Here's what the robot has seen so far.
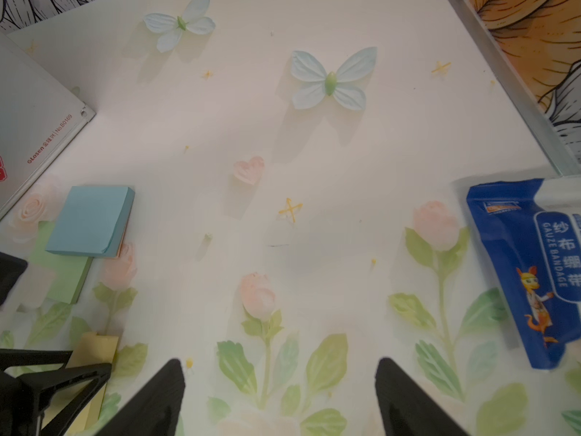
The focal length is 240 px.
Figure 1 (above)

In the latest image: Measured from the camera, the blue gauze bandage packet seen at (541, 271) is twenty-one centimetres away.
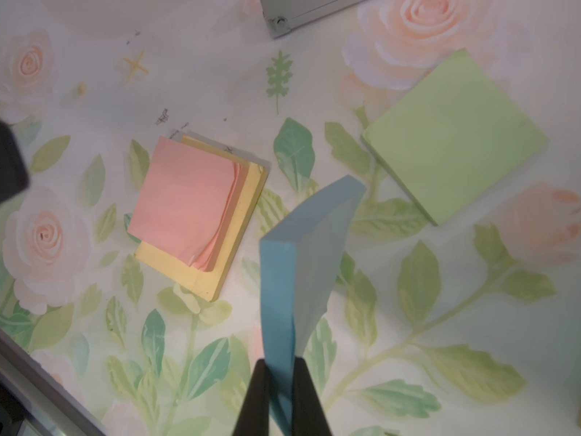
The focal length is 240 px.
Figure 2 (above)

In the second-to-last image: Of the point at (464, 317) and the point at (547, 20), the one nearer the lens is the point at (464, 317).
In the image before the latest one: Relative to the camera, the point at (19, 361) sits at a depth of nineteen centimetres.
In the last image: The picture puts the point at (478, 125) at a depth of seventeen centimetres.
